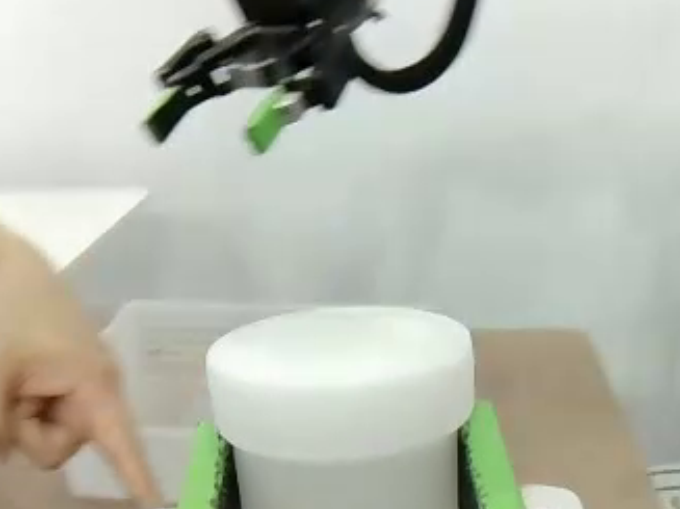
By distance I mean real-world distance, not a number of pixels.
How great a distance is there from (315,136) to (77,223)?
1.630ft

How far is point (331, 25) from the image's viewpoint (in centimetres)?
50.7

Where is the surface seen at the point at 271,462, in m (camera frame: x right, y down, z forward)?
(-0.011, 0.034, 0.121)

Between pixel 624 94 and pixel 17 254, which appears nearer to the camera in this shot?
pixel 17 254

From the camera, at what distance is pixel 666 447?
1.596m

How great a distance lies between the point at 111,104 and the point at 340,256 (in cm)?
54.9

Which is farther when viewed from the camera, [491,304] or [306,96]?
[491,304]

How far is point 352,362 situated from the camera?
0.123 meters

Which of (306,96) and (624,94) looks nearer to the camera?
(306,96)

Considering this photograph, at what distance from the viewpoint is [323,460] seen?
0.117m

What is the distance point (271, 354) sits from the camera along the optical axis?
0.426 ft

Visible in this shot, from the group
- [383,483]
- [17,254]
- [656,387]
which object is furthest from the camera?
[656,387]

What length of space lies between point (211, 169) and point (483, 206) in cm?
53.6

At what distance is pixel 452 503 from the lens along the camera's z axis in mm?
129

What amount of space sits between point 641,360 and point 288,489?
1562 mm

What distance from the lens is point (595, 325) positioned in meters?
1.505

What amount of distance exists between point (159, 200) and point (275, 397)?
142.4 centimetres

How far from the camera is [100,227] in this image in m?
1.113

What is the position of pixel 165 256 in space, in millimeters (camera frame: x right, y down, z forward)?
(-361, 5, 1532)

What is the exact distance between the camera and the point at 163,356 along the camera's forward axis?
697 millimetres

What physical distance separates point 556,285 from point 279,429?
143.8cm

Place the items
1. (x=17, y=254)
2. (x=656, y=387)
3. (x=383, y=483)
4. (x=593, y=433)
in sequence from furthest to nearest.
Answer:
(x=656, y=387)
(x=593, y=433)
(x=17, y=254)
(x=383, y=483)

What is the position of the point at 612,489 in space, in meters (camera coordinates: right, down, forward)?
(0.207, 0.178, 0.527)
